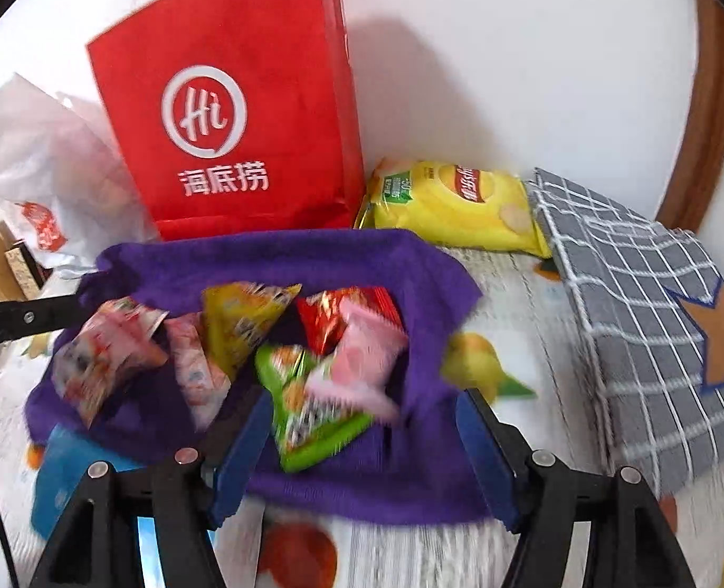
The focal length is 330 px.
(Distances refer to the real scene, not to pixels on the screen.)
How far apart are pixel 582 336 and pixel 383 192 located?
206 mm

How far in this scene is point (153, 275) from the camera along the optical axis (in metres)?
0.296

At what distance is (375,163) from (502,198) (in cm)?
15.0

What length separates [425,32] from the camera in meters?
0.247

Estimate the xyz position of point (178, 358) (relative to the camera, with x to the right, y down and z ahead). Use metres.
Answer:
(-0.133, 0.045, 0.205)

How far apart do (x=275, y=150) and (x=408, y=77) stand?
17.4cm

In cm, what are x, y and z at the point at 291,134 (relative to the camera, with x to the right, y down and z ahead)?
(-5.2, -11.9, 21.8)

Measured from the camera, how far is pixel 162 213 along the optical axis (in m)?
0.289

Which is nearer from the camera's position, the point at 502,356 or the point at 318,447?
the point at 318,447

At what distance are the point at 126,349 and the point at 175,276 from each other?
115mm

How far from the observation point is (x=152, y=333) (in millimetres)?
229

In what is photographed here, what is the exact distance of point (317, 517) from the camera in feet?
0.496

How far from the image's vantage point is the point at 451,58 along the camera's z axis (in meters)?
0.264

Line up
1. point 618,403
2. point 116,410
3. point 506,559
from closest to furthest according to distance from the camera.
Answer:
point 506,559, point 618,403, point 116,410

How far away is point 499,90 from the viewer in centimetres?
28.0

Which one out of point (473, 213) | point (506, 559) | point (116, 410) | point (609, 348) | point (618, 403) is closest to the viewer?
point (506, 559)

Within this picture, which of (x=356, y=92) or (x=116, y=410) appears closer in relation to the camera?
(x=116, y=410)

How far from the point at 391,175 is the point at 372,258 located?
9.4 centimetres

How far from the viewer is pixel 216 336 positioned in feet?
0.657

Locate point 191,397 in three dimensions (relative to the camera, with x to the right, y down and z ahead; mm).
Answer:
(-115, 68, 188)

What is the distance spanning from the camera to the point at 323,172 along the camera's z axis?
0.786ft

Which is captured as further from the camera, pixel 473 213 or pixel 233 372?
pixel 473 213

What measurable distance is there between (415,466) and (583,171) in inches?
15.76
